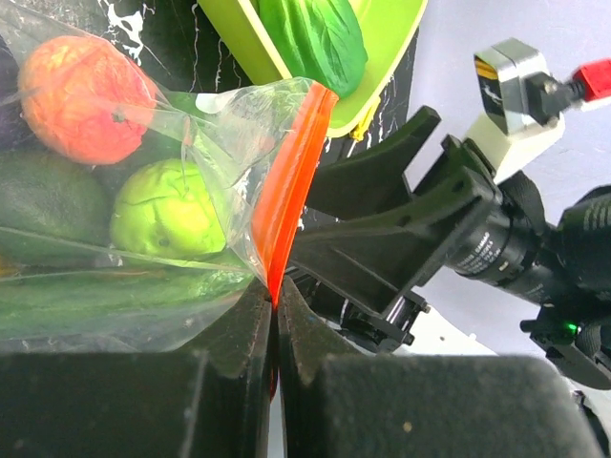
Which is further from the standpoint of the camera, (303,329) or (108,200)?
(108,200)

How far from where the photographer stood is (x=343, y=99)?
0.44 meters

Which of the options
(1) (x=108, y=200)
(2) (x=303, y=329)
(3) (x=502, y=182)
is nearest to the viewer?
(2) (x=303, y=329)

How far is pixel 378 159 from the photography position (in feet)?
0.97

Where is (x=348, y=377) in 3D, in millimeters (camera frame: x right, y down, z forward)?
(3, 12, 33)

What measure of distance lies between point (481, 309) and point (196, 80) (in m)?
0.64

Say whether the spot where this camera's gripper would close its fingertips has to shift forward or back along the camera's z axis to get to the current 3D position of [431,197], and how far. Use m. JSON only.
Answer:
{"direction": "forward", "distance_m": 0.072}

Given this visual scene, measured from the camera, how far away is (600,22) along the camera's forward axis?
1.874ft

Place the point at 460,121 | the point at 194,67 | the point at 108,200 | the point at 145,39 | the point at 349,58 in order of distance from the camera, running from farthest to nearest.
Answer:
the point at 460,121 > the point at 349,58 > the point at 194,67 > the point at 145,39 > the point at 108,200

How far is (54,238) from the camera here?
222mm

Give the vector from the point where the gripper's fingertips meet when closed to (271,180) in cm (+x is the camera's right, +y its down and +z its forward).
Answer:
(0.0, -3.6, -0.7)

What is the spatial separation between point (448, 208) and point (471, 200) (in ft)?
0.04

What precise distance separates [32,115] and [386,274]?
0.727ft

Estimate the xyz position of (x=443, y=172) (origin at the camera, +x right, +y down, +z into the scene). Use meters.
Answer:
(0.086, -0.035, 0.263)

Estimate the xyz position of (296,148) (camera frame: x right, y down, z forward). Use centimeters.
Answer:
(-0.3, -2.8, 14.4)

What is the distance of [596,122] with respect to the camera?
59.8 cm

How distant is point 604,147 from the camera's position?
1.966 feet

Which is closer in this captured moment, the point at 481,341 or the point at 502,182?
the point at 502,182

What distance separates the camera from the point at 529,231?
246 millimetres

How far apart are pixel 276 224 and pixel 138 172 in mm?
123

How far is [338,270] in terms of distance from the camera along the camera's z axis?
24.3cm

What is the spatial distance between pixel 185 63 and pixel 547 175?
0.56 metres

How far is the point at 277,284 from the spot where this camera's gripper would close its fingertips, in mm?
26

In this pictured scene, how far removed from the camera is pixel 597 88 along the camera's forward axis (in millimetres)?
215

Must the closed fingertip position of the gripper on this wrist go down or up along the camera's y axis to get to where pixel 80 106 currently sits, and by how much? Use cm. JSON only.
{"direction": "up", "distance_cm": 8.8}

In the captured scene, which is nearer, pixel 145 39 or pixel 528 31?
pixel 145 39

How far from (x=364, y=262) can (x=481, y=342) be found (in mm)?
640
